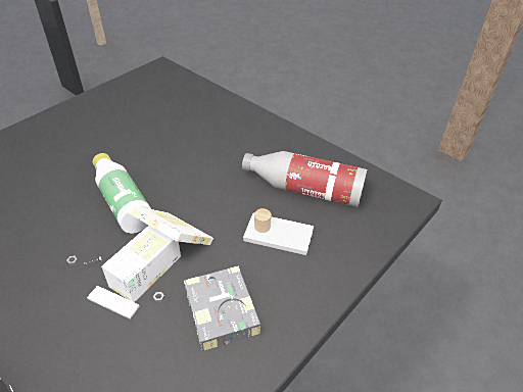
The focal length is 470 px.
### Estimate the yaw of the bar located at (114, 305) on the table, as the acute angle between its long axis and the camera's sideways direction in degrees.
Roughly 25 degrees

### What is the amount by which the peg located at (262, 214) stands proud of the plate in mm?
Roughly 28 millimeters

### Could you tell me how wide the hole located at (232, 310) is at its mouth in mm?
Roughly 38 millimeters

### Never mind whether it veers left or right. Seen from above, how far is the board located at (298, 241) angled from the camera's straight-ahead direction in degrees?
Roughly 75 degrees

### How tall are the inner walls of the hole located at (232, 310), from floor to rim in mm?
Roughly 5 millimeters

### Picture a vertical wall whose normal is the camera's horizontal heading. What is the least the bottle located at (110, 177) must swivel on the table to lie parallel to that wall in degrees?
Roughly 57 degrees

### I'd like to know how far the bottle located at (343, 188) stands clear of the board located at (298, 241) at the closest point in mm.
Roughly 57 millimeters

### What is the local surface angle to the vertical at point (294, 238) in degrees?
Roughly 90 degrees

